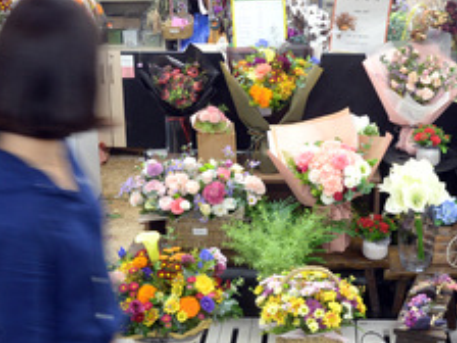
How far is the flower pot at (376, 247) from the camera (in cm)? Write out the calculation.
Endpoints: (361, 248), (388, 248)
Physical span ≈ 10.5 cm
Span in pixels = 388 - 361 = 27 px
Focal length ≈ 730 px
Depth = focal length · physical span / span in pixels = 730 · 10.5 / 27 = 283.9 cm
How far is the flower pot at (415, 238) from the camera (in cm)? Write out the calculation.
Endpoints: (415, 212), (415, 273)
Physical span ≈ 23.4 cm
Span in pixels = 273 - 212 = 61 px
Depth = focal length · physical span / span in pixels = 730 · 23.4 / 61 = 280.0 cm
